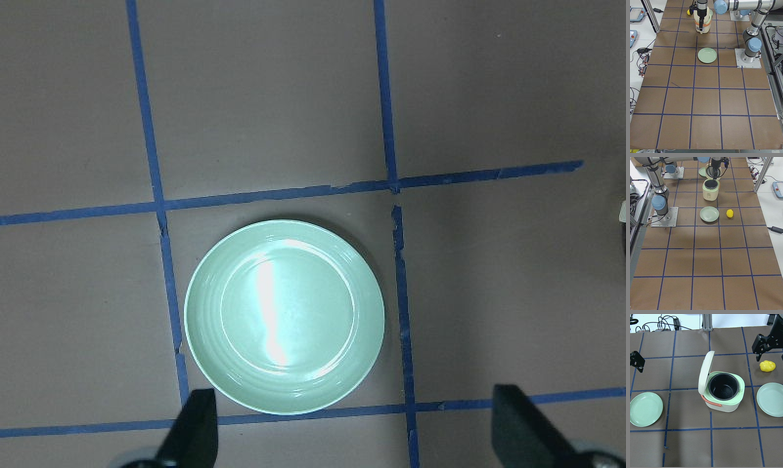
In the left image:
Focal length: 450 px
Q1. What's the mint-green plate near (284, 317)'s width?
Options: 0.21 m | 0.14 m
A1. 0.21 m

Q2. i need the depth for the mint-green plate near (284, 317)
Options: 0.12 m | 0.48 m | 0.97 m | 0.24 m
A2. 0.48 m

